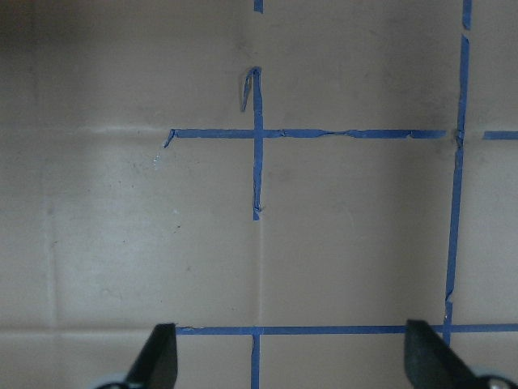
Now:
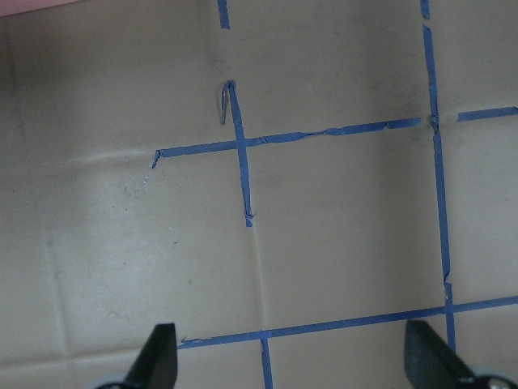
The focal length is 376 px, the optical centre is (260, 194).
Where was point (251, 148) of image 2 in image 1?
[268, 140]
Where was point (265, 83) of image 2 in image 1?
[291, 75]
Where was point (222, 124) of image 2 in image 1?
[241, 111]
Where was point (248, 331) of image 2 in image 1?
[242, 325]
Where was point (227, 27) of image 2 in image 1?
[260, 11]
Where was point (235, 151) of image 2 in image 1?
[252, 140]
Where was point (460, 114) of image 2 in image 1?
[486, 132]
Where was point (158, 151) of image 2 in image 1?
[172, 131]
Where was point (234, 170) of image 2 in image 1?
[248, 160]
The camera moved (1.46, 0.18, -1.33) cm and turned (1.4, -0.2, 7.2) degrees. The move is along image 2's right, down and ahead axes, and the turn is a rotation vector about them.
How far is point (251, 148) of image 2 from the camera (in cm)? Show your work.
Match in image 1: (268, 140)
Lens distortion: small
Without the rotation = (268, 140) rotated by (-1.4, 0.2, -7.2) degrees = (263, 149)
Parallax in x = 263 - 251 = 12 px
Pixels from centre = 263 - 260 = 3 px
Depth = (focal length · move right - pixels from centre · move ahead) / parallax = (376 · 1.46 - 3 · (-1.33)) / 12 = (548.96 - (-3.99)) / 12 = 552.95 / 12 = 46.1 cm
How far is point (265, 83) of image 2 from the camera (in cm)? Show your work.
Match in image 1: (291, 75)
Lens distortion: small
Without the rotation = (291, 75) rotated by (-1.4, 0.2, -7.2) degrees = (278, 82)
Parallax in x = 278 - 265 = 13 px
Pixels from centre = 278 - 260 = 18 px
Depth = (focal length · move right - pixels from centre · move ahead) / parallax = (376 · 1.46 - 18 · (-1.33)) / 13 = (548.96 - (-23.94)) / 13 = 572.9 / 13 = 44.1 cm
